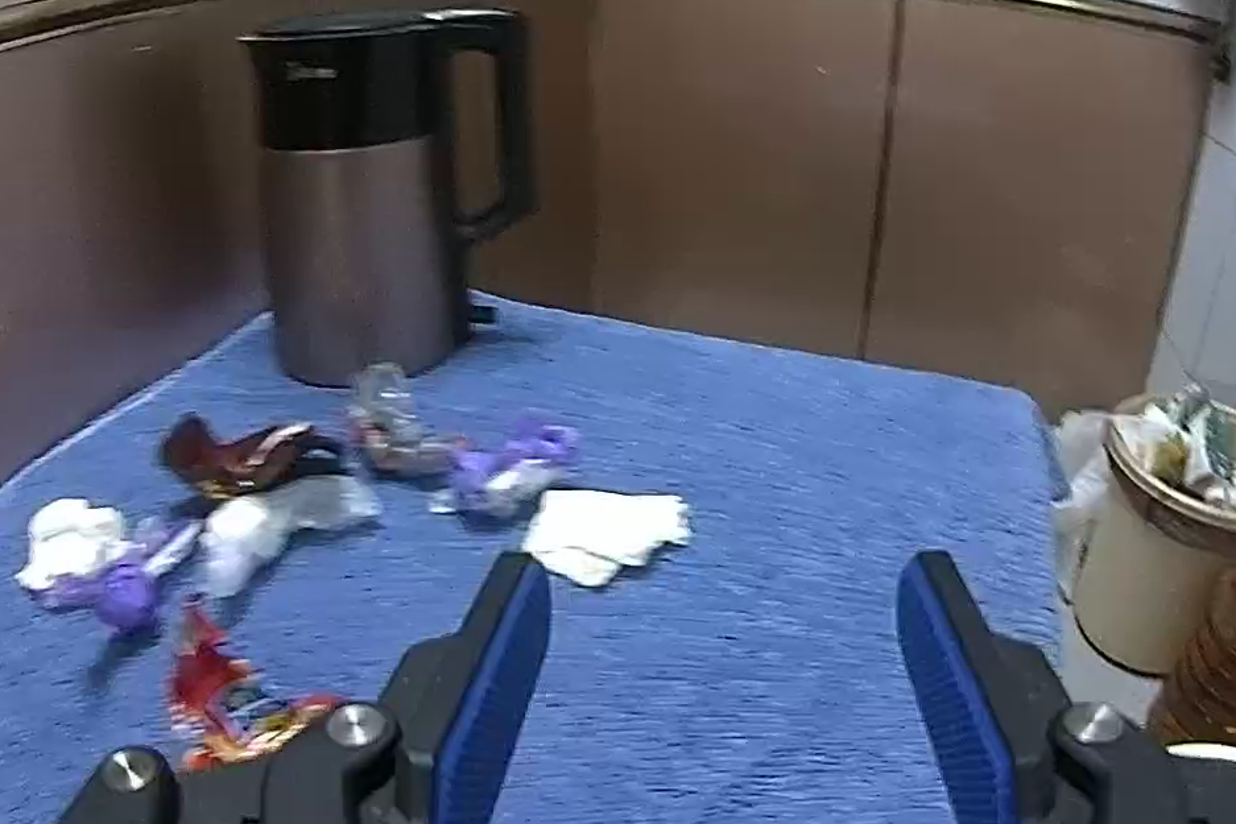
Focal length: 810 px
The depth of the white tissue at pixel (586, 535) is 37.4 cm.
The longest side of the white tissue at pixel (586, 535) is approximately 7.7 cm.
